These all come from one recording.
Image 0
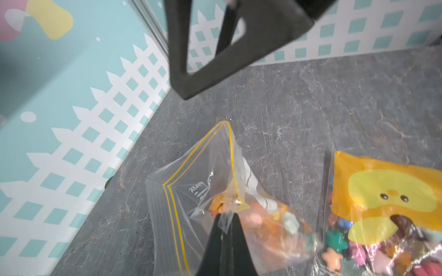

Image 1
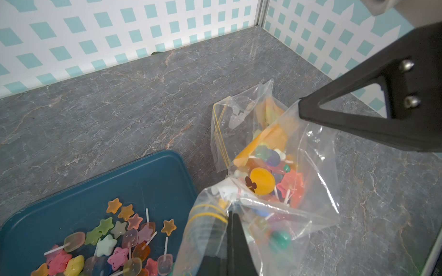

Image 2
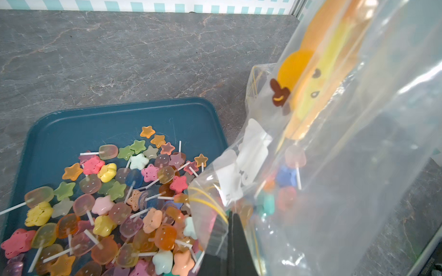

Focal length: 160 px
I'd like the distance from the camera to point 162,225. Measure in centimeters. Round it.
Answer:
I'd say 20 centimetres.
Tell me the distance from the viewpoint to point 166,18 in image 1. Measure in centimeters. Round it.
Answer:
Depth: 48 centimetres.
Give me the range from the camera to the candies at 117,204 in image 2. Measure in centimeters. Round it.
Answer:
The depth is 20 centimetres.
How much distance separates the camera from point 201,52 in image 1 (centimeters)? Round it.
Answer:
The depth is 51 centimetres.
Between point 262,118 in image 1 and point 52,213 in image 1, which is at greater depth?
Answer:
Point 262,118 in image 1 lies farther out.
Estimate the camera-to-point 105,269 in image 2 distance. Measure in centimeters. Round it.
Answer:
About 18 centimetres from the camera.
